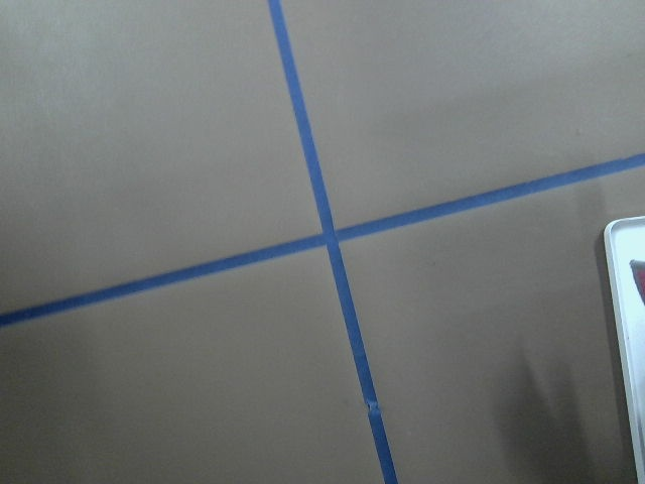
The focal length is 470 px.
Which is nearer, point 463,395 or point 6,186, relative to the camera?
point 463,395

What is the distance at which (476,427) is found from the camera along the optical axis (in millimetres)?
359

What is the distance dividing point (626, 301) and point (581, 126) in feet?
0.456

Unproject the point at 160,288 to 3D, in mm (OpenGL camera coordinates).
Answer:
(-130, -35, -376)

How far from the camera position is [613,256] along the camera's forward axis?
1.157 feet

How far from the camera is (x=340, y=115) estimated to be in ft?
1.224

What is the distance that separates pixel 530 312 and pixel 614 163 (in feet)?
0.432

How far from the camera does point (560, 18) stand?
366 mm

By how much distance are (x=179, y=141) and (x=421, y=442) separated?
304mm

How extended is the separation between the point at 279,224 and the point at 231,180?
2.06 inches

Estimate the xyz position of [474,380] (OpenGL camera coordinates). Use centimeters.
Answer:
(11.6, -10.5, -36.1)

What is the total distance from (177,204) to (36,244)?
0.122m

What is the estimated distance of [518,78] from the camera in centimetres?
36.7

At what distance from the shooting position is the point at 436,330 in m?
0.363

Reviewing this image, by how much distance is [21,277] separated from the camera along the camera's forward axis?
0.382m

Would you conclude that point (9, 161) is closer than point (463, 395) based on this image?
No

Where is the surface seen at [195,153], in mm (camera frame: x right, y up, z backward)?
(-103, 73, -378)

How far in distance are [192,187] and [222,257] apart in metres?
0.062

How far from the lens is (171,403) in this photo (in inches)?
14.65

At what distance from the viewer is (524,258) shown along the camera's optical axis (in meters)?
0.362
